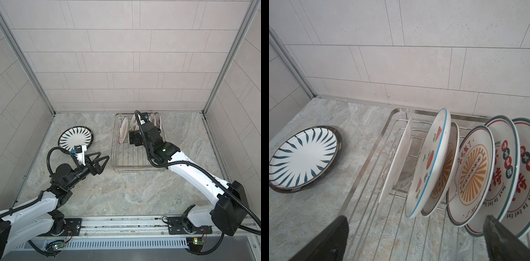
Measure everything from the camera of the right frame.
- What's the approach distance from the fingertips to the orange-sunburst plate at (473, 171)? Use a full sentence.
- Moving straight along its axis, the tool tip reaches the level of the orange-sunburst plate at (473, 171) after 162mm.
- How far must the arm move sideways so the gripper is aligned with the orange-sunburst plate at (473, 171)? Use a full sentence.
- Relative to the jaws, the side-to-side position of the orange-sunburst plate at (473, 171) is 120mm right.
